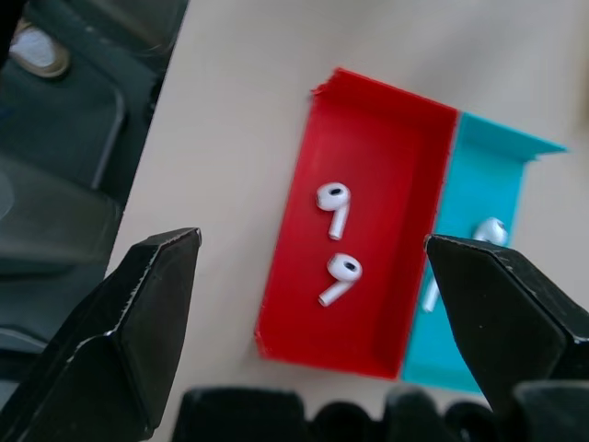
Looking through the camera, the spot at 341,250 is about 8 inches away.
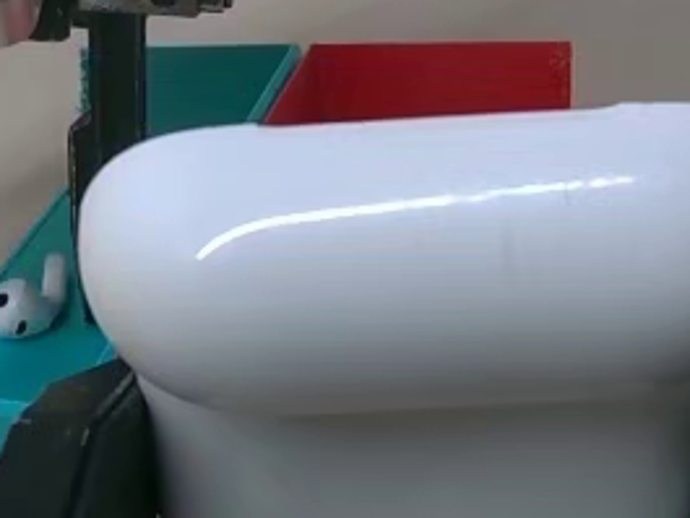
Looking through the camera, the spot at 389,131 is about 3 inches away.
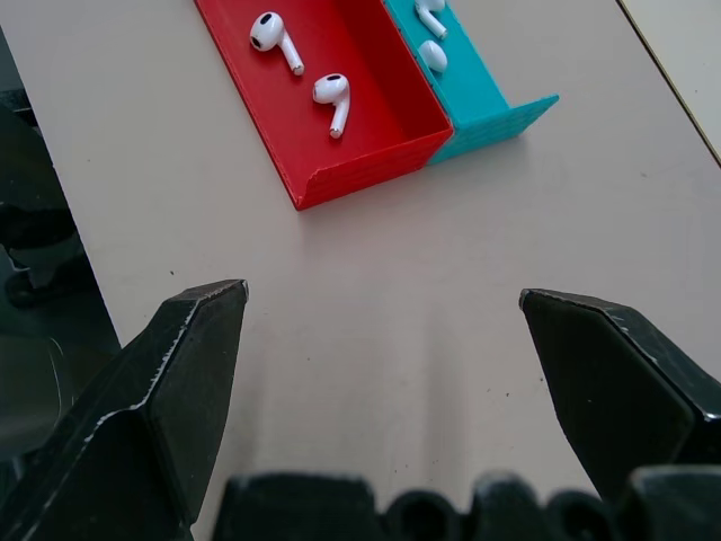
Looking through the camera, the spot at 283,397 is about 7 inches away.
